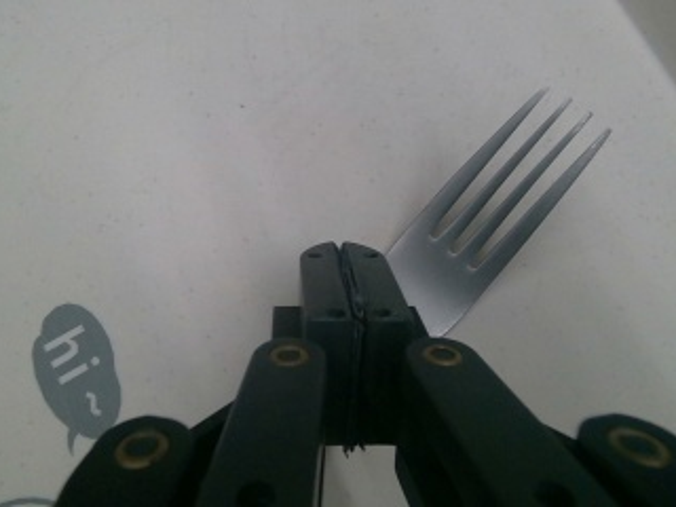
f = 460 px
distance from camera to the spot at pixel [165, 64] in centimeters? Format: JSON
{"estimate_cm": 12.7}

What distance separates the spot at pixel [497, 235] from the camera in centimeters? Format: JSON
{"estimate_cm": 12.4}

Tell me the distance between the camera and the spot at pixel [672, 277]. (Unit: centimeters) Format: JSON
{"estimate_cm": 12.6}

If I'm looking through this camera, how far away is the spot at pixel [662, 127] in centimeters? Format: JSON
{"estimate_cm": 13.7}

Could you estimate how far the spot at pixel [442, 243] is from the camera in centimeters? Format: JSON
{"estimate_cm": 12.2}

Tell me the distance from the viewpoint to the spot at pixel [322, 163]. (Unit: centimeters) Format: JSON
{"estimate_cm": 12.5}

